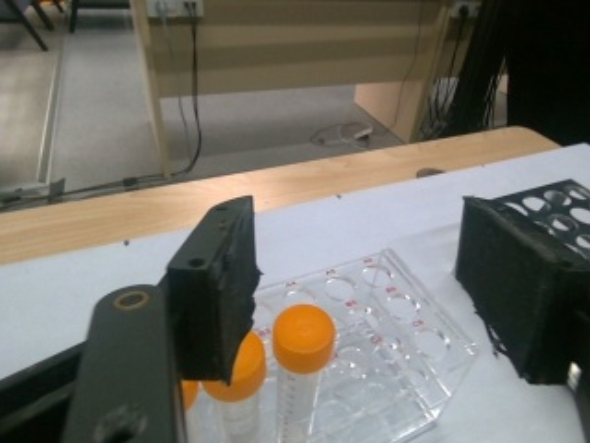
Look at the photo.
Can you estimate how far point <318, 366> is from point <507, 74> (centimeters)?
approx. 155.7 centimeters
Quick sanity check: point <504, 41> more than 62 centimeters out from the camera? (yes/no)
yes
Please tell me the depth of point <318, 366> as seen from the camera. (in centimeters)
approx. 13.1 centimeters
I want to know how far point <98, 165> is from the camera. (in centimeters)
approx. 171.7 centimeters
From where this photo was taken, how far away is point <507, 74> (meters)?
approx. 1.373 meters
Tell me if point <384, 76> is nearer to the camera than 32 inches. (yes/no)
no
